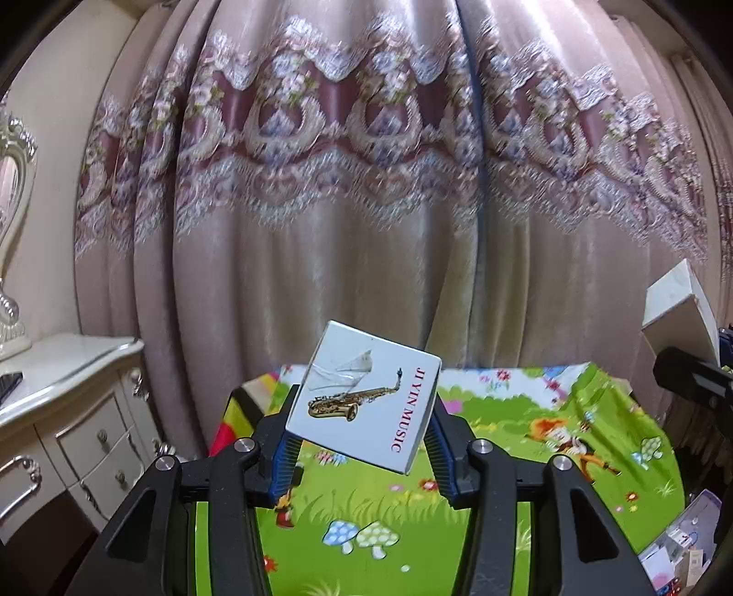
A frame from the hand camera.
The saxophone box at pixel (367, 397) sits 0.084 metres from the camera.
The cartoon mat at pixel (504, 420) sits 0.576 metres from the camera.
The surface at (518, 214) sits 0.568 metres from the camera.
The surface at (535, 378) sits 0.696 metres from the camera.
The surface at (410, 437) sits 0.079 metres from the camera.
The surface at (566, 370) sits 0.661 metres from the camera.
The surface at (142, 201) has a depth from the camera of 0.506 metres.
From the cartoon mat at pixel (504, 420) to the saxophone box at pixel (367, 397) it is 0.635 metres.
